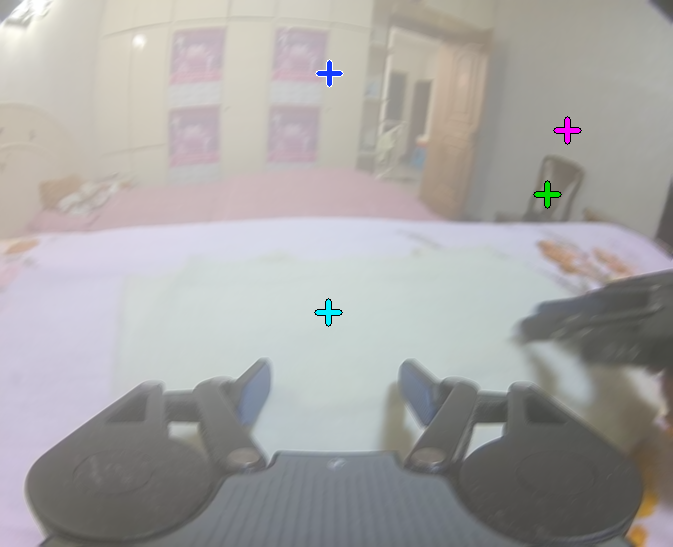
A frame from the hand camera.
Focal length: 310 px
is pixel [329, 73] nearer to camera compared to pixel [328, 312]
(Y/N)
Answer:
N.
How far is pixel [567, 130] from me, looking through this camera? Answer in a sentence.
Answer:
The depth at pixel [567, 130] is 1.8 m.
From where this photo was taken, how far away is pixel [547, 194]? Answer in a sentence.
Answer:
The picture puts pixel [547, 194] at a depth of 2.1 m.
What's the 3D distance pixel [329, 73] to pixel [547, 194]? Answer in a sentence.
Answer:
The 3D distance between pixel [329, 73] and pixel [547, 194] comes to 2.0 m.
